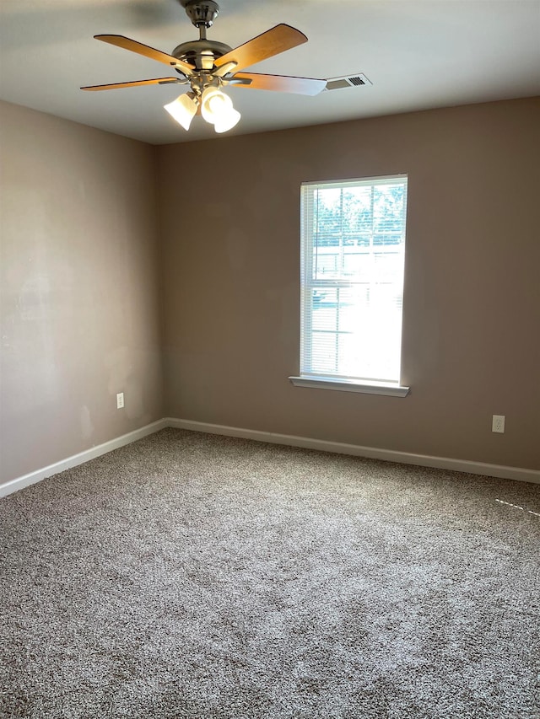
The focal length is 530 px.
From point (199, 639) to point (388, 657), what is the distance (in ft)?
2.33

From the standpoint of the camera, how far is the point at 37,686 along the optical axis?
179 cm

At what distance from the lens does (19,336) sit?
334cm

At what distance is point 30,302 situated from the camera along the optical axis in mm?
3400

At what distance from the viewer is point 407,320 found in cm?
364

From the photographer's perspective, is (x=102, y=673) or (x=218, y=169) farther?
(x=218, y=169)

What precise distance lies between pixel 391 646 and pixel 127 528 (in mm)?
1539

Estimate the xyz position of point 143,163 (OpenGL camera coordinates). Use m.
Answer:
(-1.03, 1.59, -4.26)

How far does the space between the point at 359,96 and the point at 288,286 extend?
141 centimetres

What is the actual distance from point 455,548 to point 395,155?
8.15 feet

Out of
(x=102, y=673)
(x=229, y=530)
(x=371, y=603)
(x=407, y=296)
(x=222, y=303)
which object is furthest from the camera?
(x=222, y=303)

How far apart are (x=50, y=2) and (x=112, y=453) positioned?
9.70 feet

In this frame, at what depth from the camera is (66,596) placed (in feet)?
7.49

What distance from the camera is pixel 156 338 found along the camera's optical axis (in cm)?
457

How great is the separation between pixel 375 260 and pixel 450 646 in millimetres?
2475

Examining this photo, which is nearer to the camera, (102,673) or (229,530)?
(102,673)

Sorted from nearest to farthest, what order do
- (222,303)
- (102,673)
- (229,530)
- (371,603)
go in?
(102,673)
(371,603)
(229,530)
(222,303)

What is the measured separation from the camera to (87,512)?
3.07m

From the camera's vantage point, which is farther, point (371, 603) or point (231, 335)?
point (231, 335)

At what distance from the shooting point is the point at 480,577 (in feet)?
7.86

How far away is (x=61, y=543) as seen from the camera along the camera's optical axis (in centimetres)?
272

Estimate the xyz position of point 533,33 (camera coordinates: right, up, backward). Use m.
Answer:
(1.12, 1.39, -2.23)

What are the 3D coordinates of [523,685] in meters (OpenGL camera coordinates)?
(0.86, -1.11, -1.79)
